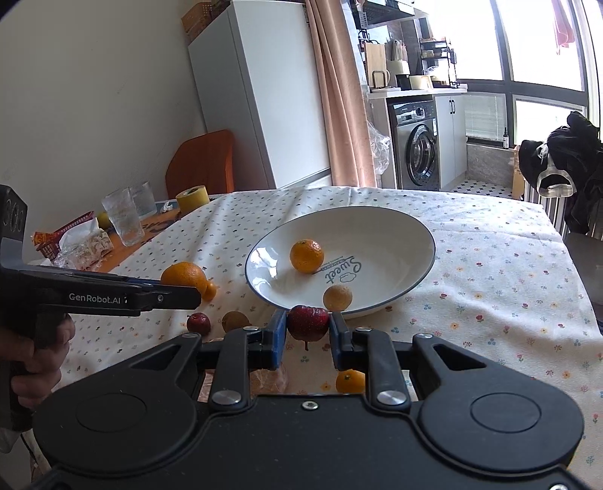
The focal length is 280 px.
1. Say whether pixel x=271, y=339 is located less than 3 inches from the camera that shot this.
No
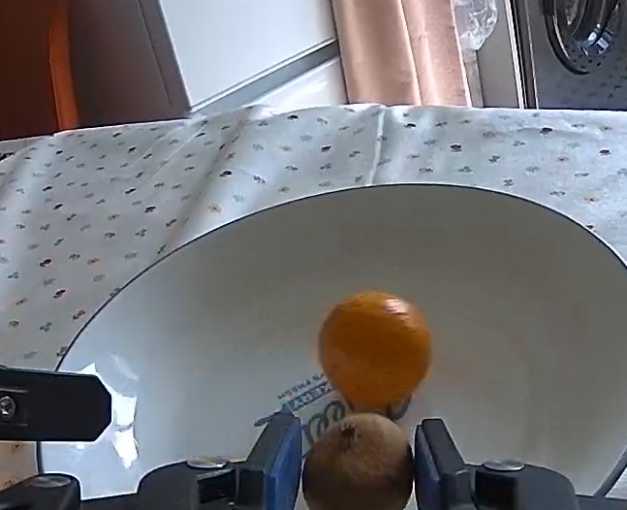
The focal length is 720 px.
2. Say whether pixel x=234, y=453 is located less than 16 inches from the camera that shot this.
Yes
